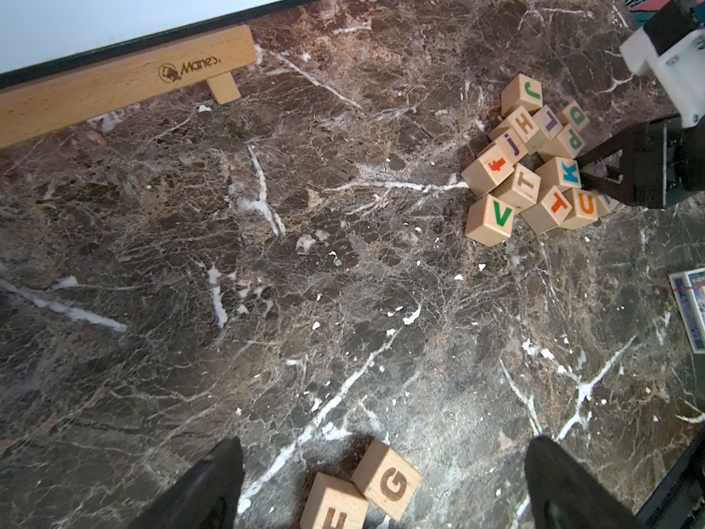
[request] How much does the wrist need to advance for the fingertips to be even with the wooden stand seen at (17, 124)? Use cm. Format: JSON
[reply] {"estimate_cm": 11.2}
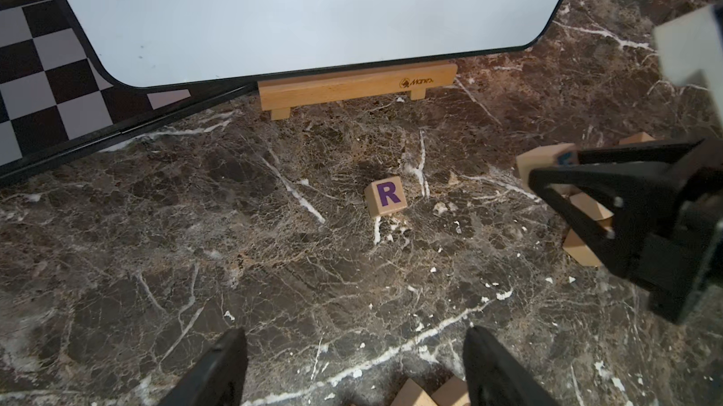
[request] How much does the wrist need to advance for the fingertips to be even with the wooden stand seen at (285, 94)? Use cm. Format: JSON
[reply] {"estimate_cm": 19.2}
